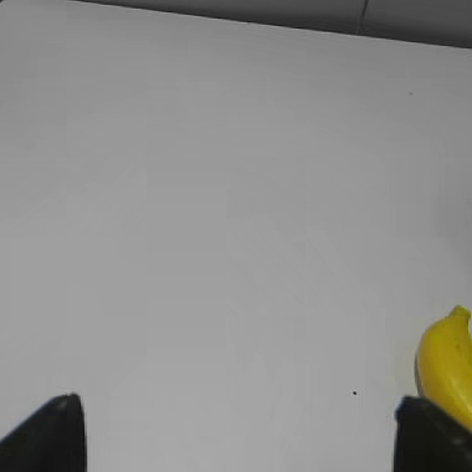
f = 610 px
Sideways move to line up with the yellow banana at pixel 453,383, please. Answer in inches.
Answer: 5.2 to the right
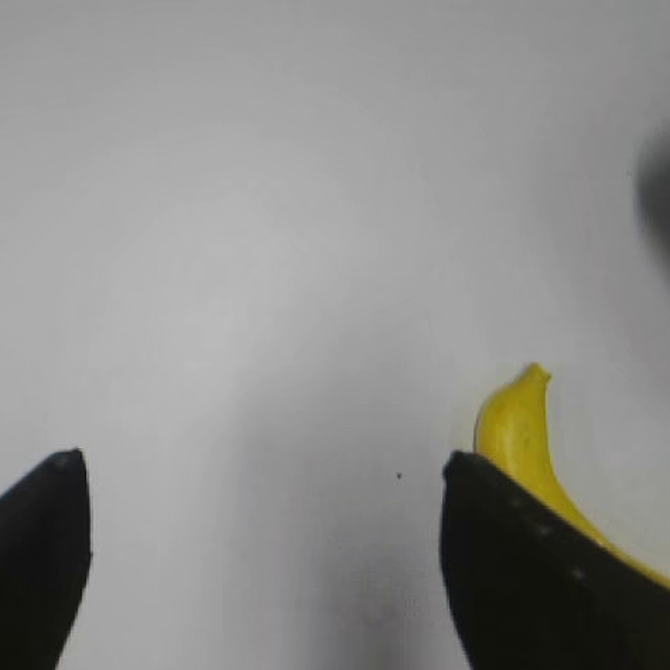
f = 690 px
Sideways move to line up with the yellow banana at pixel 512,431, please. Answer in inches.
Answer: 5.3 to the right
